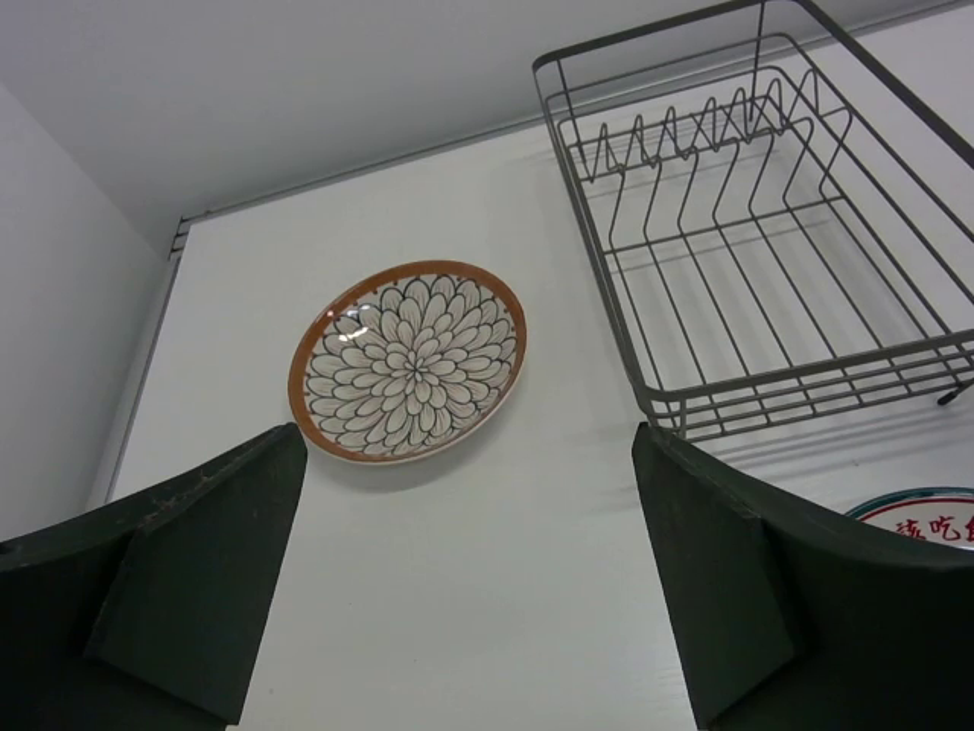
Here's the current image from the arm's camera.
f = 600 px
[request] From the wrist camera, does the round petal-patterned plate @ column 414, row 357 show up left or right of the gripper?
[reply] Left
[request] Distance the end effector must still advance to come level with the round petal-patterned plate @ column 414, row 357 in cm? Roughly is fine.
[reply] 26 cm
